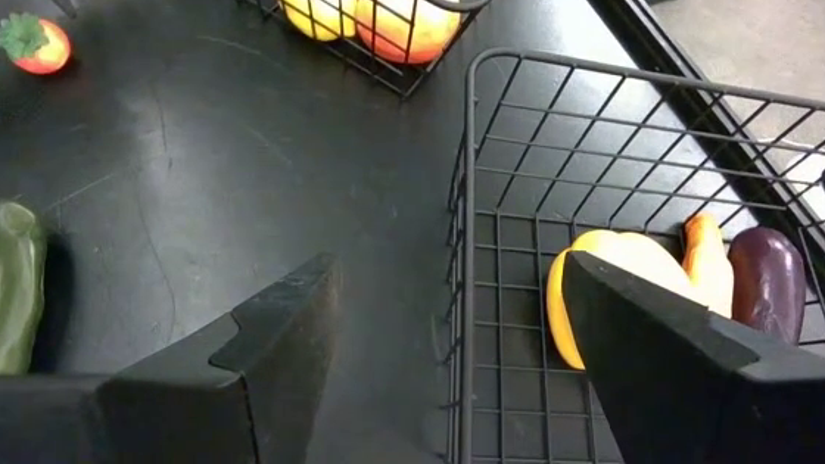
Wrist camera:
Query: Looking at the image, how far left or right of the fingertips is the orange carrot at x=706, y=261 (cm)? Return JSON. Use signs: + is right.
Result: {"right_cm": 17.5}
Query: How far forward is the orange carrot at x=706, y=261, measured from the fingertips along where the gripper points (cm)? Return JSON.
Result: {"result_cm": 18.0}
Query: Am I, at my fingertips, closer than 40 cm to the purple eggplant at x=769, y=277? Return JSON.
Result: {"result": true}
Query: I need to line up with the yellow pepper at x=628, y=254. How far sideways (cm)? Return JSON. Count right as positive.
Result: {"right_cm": 10.7}
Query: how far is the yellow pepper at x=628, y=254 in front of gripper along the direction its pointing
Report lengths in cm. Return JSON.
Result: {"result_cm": 14.7}
